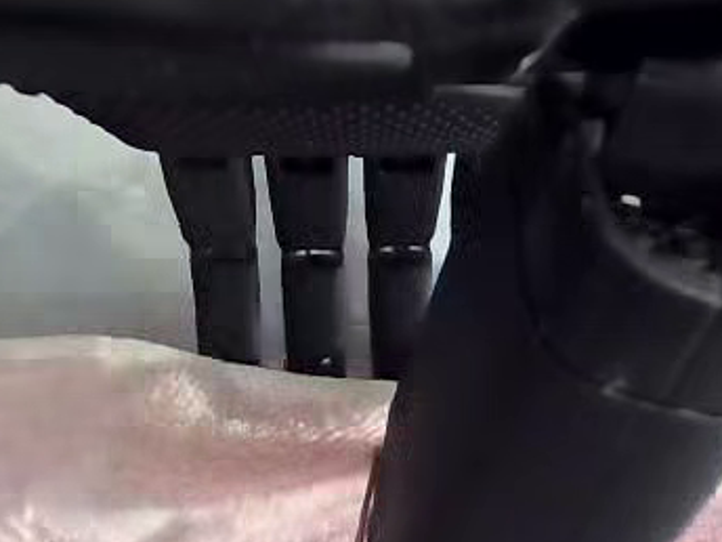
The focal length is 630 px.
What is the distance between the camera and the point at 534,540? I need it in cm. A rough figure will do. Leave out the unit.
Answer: 6
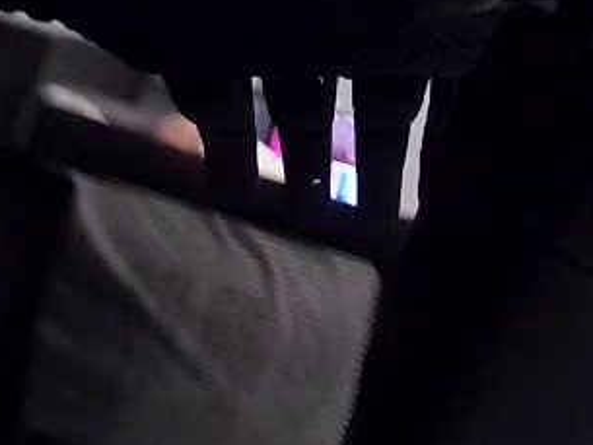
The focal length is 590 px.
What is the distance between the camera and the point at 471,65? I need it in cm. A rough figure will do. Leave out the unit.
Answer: 8
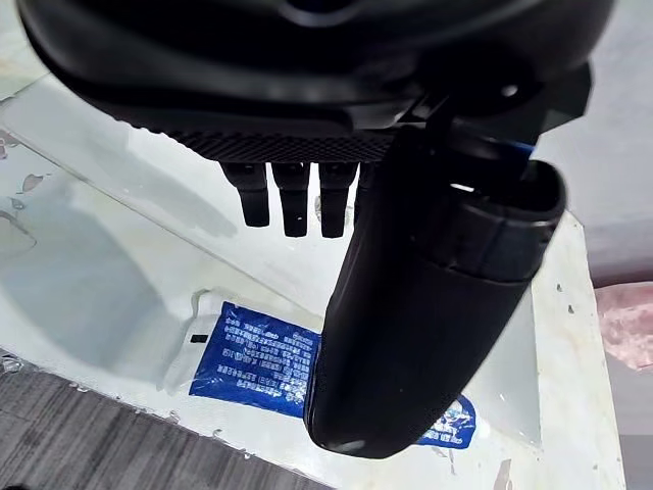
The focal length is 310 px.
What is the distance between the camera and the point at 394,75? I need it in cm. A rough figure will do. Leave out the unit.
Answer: 5
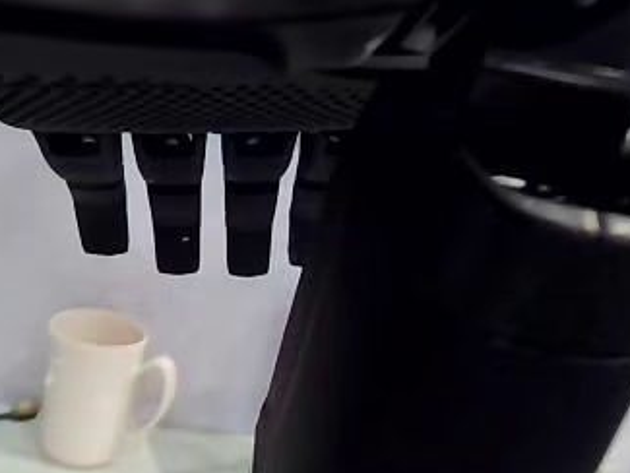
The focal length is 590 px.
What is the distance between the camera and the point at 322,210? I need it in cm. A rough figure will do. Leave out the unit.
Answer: 6
